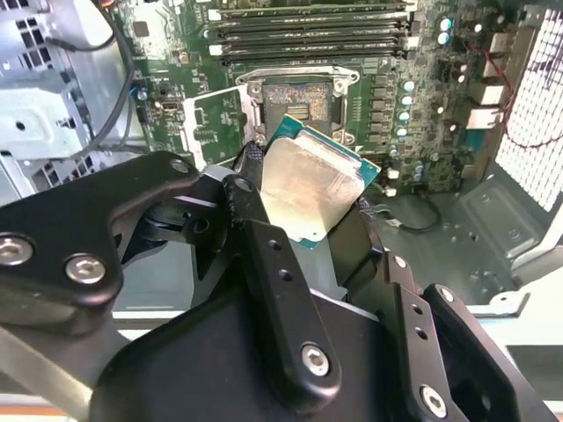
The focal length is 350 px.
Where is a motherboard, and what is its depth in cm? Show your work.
Pixel: (390, 78)
Endpoints: (135, 97), (505, 97)
Size in the image = 505 - 135 = 370 px
Actual size ~ 30.1 cm
Depth = focal length * actual size / size in the image = 350 * 30.1 / 370 = 28.5 cm
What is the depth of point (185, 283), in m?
0.264
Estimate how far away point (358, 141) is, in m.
0.321
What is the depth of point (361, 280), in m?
0.121
